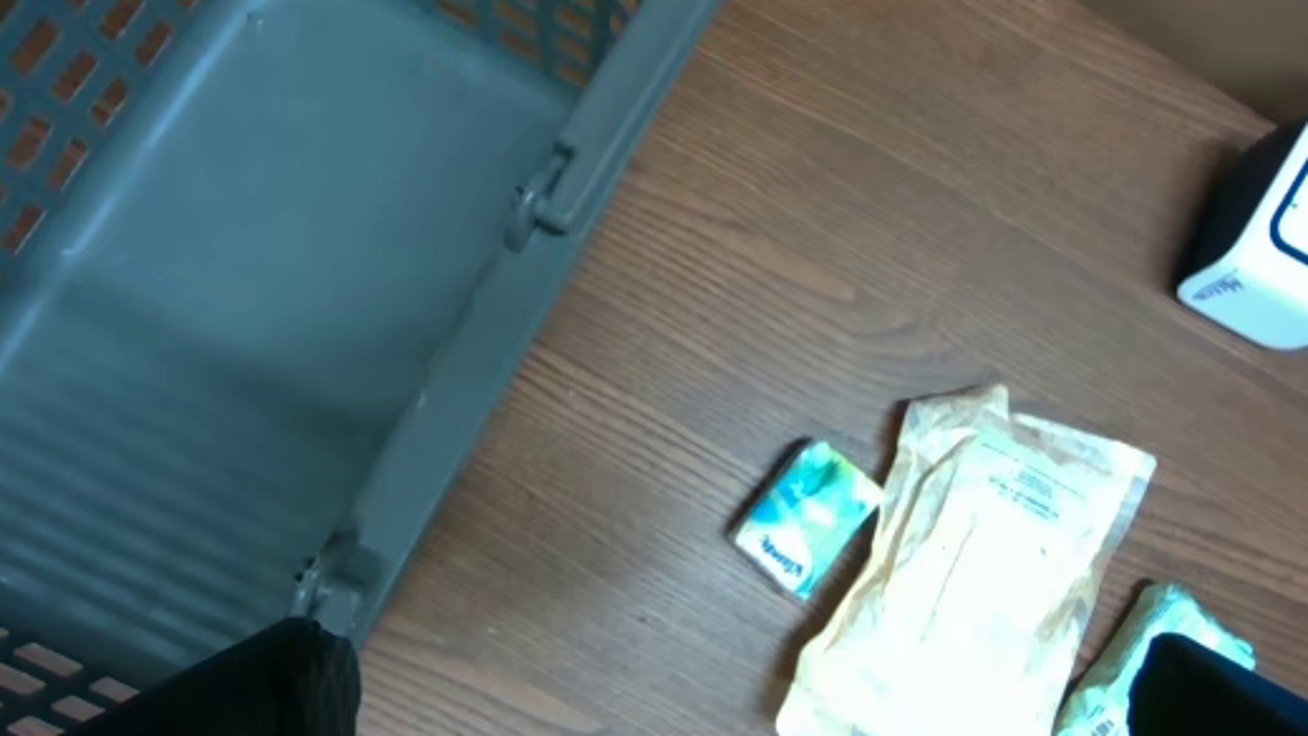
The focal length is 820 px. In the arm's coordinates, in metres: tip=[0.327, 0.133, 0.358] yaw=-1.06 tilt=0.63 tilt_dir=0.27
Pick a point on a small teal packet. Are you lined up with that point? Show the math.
Small teal packet: at (817, 502)
Spot straight below the gripper: (619, 540)
Offset right in the image ≈ 0.104 m
Offset up in the image ≈ 0.022 m
Image right, in the arm's axes = (cos(yaw), sin(yaw)) = (cos(-1.06), sin(-1.06)) = (0.489, -0.872)
Image up, in the arm's axes = (-sin(yaw), cos(yaw)) = (0.872, 0.489)
Move = offset right · image right + offset up · image up = 0.104 · (0.489, -0.872) + 0.022 · (0.872, 0.489) = (0.070, -0.080) m
Target = tip + move = (0.327, 0.133) + (0.070, -0.080) = (0.397, 0.053) m
Length of the move = √(0.070² + (-0.080)²) = 0.106 m
Lined up (within 0.02 m)? 0.106 ≥ 0.02, so no
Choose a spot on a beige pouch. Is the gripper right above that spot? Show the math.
Beige pouch: at (936, 666)
Spot straight below the gripper: (619, 540)
Offset right in the image ≈ 0.168 m
Offset up in the image ≈ -0.064 m
Image right, in the arm's axes = (cos(yaw), sin(yaw)) = (cos(-1.06), sin(-1.06)) = (0.489, -0.872)
Image up, in the arm's axes = (-sin(yaw), cos(yaw)) = (0.872, 0.489)
Move = offset right · image right + offset up · image up = 0.168 · (0.489, -0.872) + (-0.064) · (0.872, 0.489) = (0.026, -0.178) m
Target = tip + move = (0.327, 0.133) + (0.026, -0.178) = (0.353, -0.045) m
Length of the move = √(0.026² + (-0.178)²) = 0.180 m
Lined up (within 0.02 m)? 0.180 ≥ 0.02, so no
